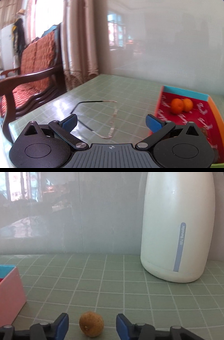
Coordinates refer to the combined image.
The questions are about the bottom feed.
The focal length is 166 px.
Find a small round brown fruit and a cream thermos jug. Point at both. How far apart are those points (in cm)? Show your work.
Small round brown fruit: at (91, 324), depth ≈ 16.4 cm
Cream thermos jug: at (179, 216), depth ≈ 20.4 cm
Offset across the image ≈ 18.6 cm
Depth offset = 20.4 - 16.4 = 4.0 cm
Distance = √(offset across the image² + depth offset²) = √(18.6² + 4.0²) = 19.0 cm
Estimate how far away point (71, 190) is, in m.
0.337
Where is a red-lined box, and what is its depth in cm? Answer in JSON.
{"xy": [8, 295], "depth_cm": 18.2}
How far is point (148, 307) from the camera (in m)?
0.212
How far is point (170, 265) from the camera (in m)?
0.241
